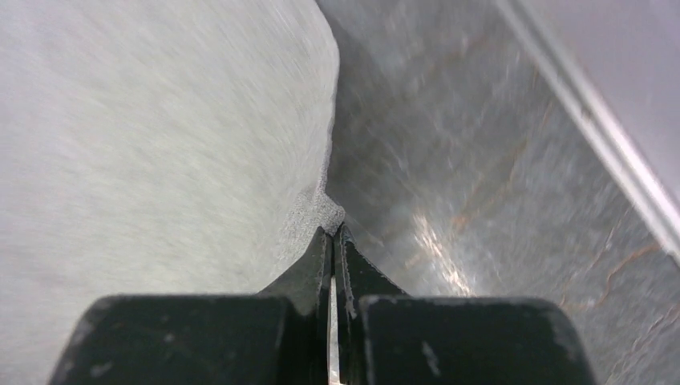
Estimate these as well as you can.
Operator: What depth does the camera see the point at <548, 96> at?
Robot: Approx. 236 millimetres.
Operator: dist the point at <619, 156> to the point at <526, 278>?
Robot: Approx. 102 millimetres.
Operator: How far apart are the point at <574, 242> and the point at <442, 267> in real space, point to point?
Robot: Approx. 90 millimetres.
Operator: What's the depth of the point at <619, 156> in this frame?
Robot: Approx. 230 millimetres.
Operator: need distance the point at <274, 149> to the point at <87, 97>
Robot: Approx. 172 millimetres.
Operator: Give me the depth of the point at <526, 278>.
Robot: Approx. 240 millimetres.
